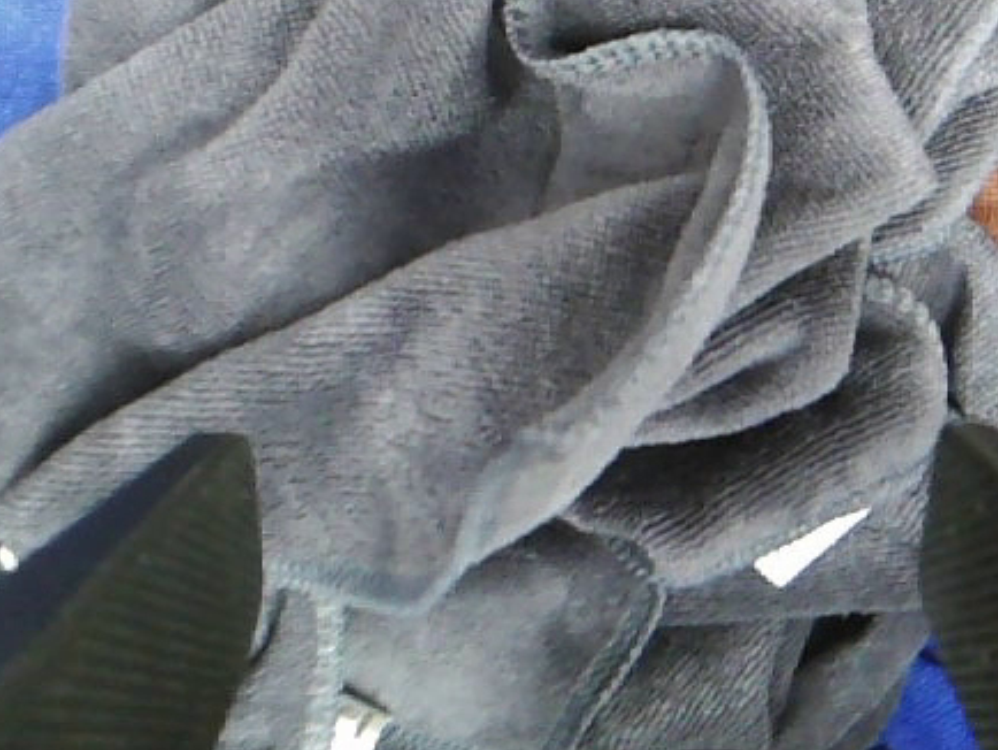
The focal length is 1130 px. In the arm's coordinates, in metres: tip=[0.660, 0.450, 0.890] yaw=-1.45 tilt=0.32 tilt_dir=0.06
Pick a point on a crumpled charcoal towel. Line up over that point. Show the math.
Crumpled charcoal towel: at (550, 219)
Spot straight below the gripper: (581, 458)
Offset right in the picture ≈ -0.004 m
Offset up in the picture ≈ 0.028 m
Picture right, in the arm's axes = (cos(yaw), sin(yaw)) = (cos(-1.45), sin(-1.45)) = (0.121, -0.993)
Picture up, in the arm's axes = (-sin(yaw), cos(yaw)) = (0.993, 0.121)
Move = offset right * picture right + offset up * picture up = -0.004 * (0.121, -0.993) + 0.028 * (0.993, 0.121) = (0.027, 0.007) m
Goal = tip + move = (0.660, 0.450) + (0.027, 0.007) = (0.687, 0.457) m
Length of the move = sqrt(0.027^2 + 0.007^2) = 0.028 m
Lined up already (within 0.02 m)? 0.028 >= 0.02, so no
